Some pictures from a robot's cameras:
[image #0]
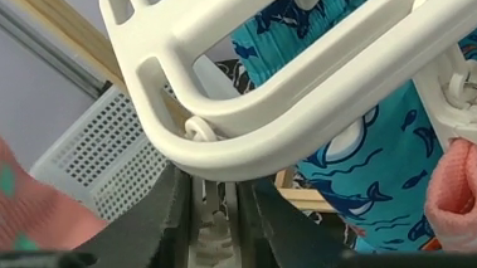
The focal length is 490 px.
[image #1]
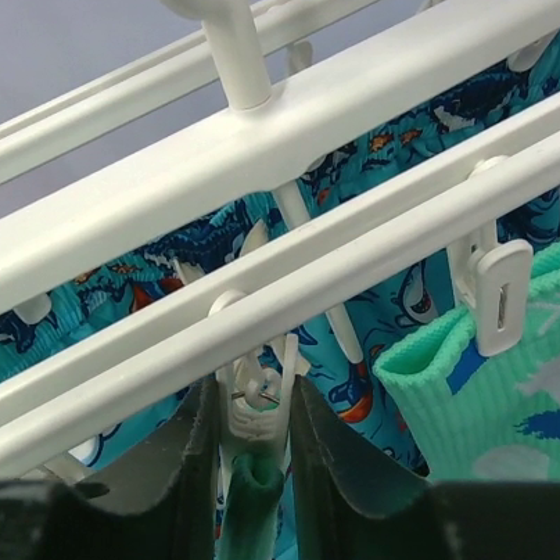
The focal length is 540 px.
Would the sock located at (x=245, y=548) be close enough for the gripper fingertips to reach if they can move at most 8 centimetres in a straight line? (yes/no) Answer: yes
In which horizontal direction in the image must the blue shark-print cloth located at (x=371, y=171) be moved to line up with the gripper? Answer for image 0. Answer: left
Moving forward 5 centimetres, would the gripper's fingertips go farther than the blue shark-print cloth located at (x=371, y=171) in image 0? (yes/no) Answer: no
